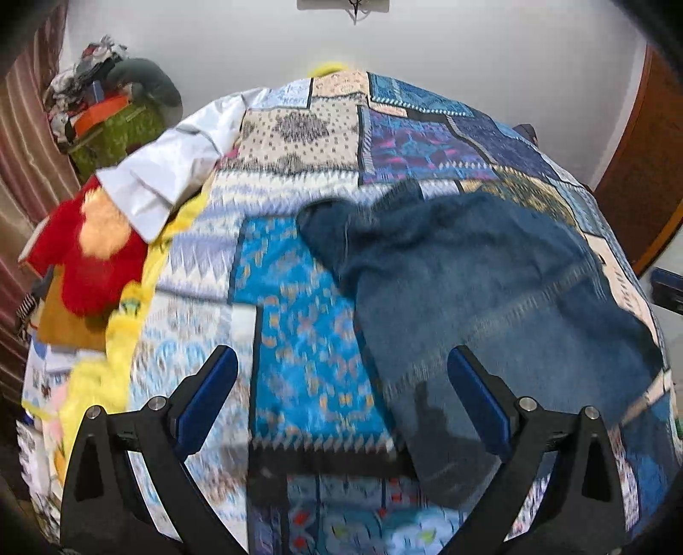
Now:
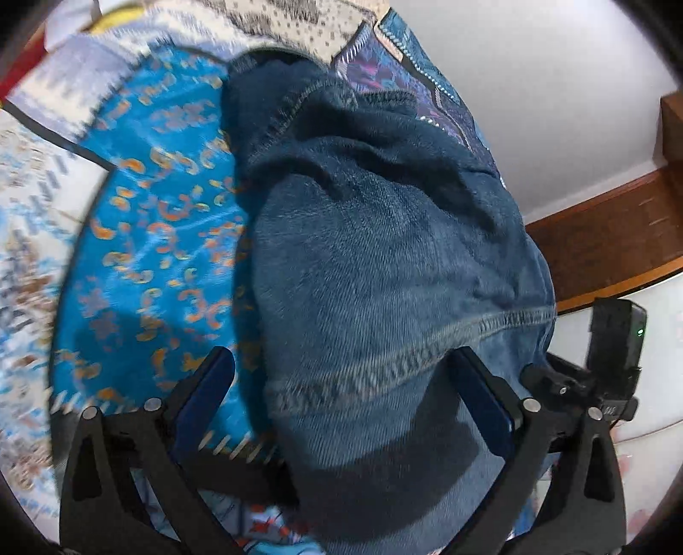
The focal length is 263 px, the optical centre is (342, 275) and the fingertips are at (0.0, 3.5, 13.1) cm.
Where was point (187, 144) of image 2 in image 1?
[299, 276]
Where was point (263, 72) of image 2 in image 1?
[317, 218]
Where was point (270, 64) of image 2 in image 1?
[319, 211]
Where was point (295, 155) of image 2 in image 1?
[359, 265]
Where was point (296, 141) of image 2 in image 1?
[357, 255]
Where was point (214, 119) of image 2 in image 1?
[306, 254]
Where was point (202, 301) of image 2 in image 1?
[343, 362]
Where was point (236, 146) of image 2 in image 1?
[327, 264]
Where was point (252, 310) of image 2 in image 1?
[373, 356]
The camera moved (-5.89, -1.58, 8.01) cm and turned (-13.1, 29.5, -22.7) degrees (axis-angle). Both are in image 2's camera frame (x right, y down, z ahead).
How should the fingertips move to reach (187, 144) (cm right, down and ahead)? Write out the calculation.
In image 1: (299, 276)
Lens distortion: too large to triangulate
Depth by eye ≈ 12.6 cm
Right of the camera ≈ -9.5 cm
Down from the camera ≈ -8.0 cm
From the fingertips = (right, down, depth) - fingertips = (-9.5, -8.0, 12.6) - (0.0, 3.5, 13.1) = (-9.5, -11.5, -0.5) cm
Is that point where the fingertips would close? no
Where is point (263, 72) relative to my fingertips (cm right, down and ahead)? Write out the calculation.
In image 1: (317, 218)
Lens distortion: too large to triangulate
Depth by eye ≈ 11.4 cm
Right of the camera ≈ -4.6 cm
Down from the camera ≈ -11.8 cm
From the fingertips = (right, down, depth) - fingertips = (-4.6, -11.8, 11.4) - (0.0, 3.5, 13.1) = (-4.6, -15.3, -1.7) cm
Is that point where the fingertips would close? no
